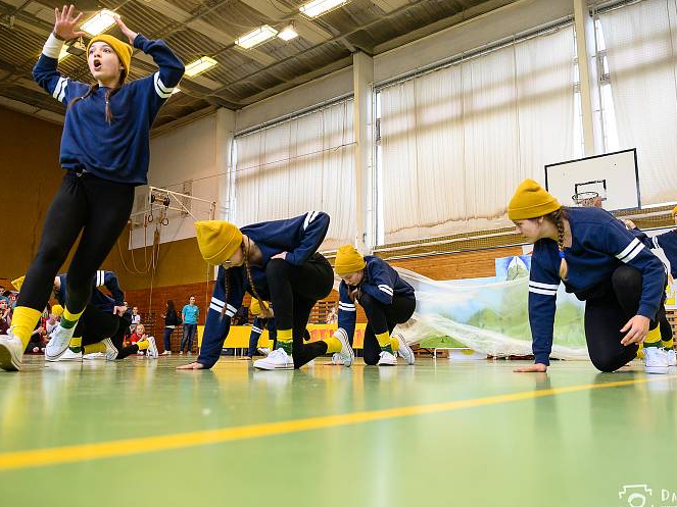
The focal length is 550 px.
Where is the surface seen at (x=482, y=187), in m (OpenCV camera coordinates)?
(2.86, -1.32, 10.80)

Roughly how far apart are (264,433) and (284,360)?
2287 mm

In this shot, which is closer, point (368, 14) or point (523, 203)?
point (523, 203)

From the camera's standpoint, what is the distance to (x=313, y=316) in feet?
42.4

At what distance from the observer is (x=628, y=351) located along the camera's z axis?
274 cm

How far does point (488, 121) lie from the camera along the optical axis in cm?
1098

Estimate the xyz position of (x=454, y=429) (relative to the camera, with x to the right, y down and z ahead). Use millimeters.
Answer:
(186, 282, 871)

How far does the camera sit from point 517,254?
10208mm

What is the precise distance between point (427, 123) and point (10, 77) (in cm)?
1078

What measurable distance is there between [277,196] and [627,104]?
27.9 ft

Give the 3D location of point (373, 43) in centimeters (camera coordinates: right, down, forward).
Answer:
(82, -494, 1289)

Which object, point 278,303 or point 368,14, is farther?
point 368,14

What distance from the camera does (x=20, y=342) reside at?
7.84 ft

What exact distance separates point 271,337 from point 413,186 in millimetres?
5528

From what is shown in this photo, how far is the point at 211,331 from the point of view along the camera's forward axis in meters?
3.29

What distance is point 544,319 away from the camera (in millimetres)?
2898

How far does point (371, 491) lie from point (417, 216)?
449 inches

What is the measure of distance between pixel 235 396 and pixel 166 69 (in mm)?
1998

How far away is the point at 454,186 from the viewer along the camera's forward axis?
11.2m

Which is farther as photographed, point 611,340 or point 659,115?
point 659,115

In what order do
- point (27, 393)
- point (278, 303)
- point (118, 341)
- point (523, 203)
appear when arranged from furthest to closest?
1. point (118, 341)
2. point (278, 303)
3. point (523, 203)
4. point (27, 393)

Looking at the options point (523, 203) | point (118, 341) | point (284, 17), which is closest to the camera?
point (523, 203)

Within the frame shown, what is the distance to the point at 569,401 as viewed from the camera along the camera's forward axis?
135 cm
